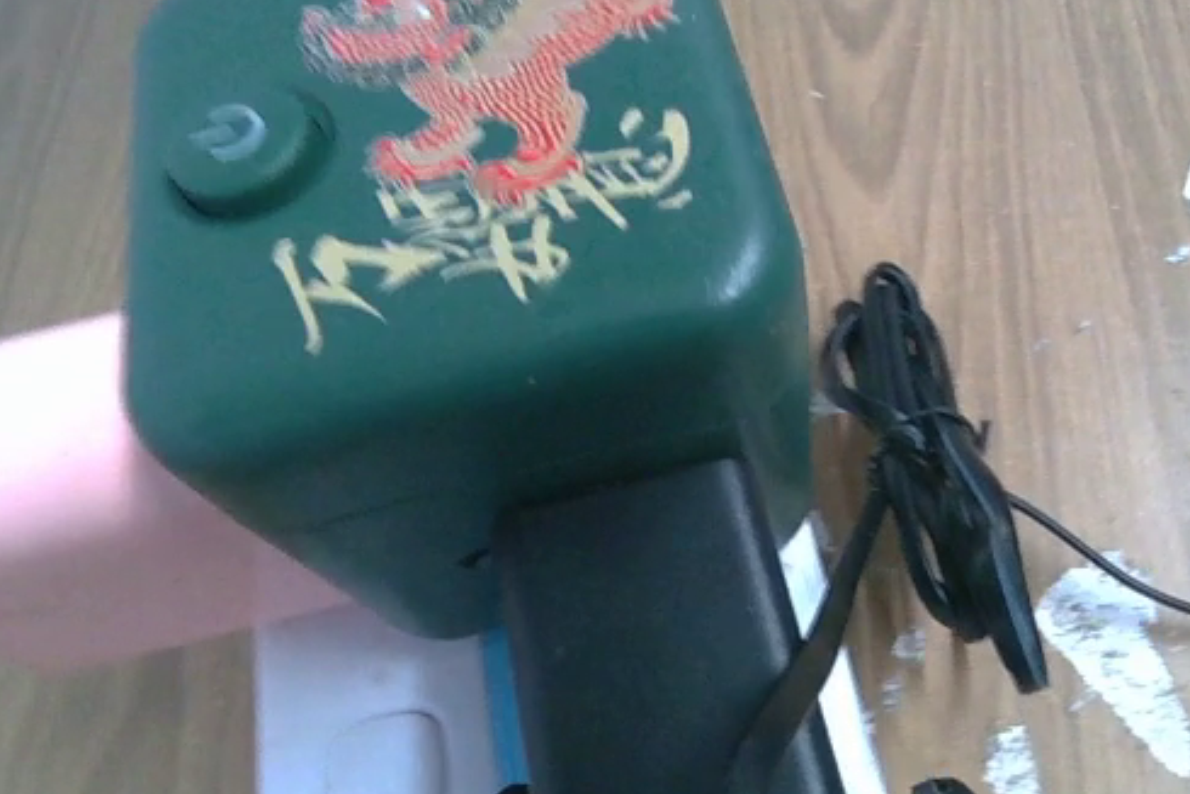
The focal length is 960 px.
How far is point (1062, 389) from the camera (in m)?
0.161
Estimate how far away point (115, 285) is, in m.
0.199
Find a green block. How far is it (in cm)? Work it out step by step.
Location: (465, 258)
Endpoints: (128, 361), (780, 187)
Size in the image = sqrt((780 - 128)**2 + (361 - 187)**2) = 675 px
Real size ~ 5.4 cm
Distance from the camera = focal length * real size / size in the image = 960 * 5.4 / 675 = 7.7 cm
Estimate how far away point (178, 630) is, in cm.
11.6
